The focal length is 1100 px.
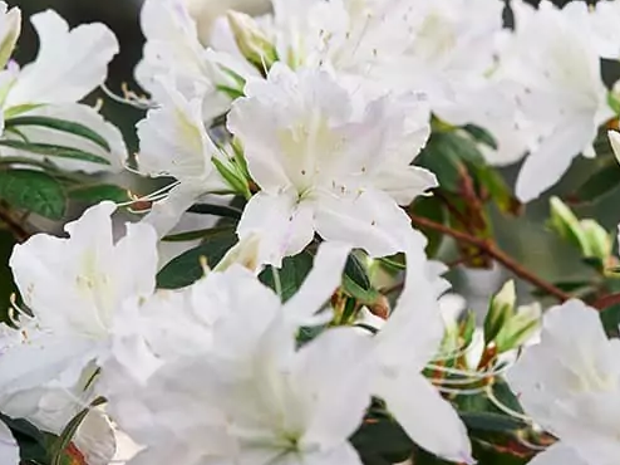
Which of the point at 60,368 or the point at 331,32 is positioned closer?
the point at 60,368

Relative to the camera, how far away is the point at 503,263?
0.94 meters

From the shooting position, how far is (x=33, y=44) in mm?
2408

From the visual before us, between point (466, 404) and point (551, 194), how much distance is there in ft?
4.35

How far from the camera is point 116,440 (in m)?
0.62

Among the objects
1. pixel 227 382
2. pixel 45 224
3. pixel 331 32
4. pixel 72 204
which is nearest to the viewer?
pixel 227 382

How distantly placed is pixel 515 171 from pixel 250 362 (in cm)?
163

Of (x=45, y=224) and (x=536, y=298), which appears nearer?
(x=536, y=298)

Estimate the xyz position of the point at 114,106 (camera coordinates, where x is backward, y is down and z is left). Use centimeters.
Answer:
(-211, -24, 37)

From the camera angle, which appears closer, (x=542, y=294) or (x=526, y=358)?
(x=526, y=358)

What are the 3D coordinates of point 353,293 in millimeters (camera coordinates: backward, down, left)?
(-574, 32, -23)

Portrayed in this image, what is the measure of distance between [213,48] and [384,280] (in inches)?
9.4

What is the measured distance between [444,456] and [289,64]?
341 millimetres

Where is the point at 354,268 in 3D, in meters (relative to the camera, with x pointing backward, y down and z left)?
(-0.60, 0.02, -0.02)

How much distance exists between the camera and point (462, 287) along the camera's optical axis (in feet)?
6.24

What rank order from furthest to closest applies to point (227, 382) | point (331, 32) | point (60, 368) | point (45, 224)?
point (45, 224), point (331, 32), point (60, 368), point (227, 382)

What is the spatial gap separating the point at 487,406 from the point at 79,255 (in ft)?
1.14

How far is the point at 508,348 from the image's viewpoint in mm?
815

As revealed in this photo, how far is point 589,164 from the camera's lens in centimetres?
184

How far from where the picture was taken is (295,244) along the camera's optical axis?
567mm

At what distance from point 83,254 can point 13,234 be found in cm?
34

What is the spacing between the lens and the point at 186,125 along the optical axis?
60cm

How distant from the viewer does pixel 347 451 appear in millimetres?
431
